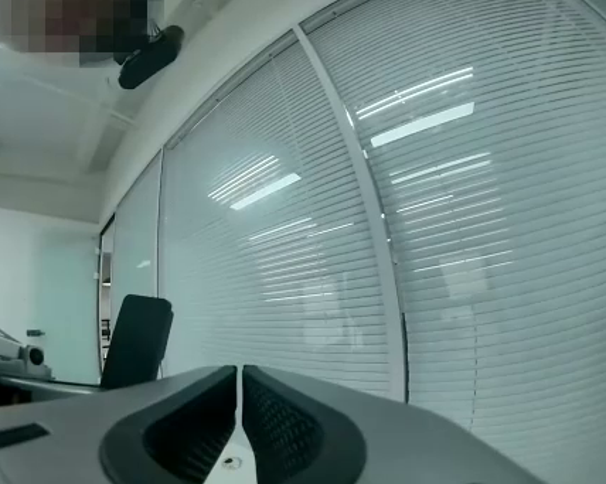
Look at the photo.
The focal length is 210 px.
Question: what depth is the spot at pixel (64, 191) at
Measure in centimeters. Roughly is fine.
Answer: Roughly 177 centimeters from the viewpoint.

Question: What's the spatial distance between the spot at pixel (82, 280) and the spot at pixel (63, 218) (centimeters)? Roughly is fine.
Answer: ~90 centimeters

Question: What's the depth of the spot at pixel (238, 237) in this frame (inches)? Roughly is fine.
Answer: Looks like 29 inches.

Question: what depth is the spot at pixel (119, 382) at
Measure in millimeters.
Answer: The depth is 105 millimeters.

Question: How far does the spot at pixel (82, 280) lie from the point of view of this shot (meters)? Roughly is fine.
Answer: 1.74 meters, roughly.

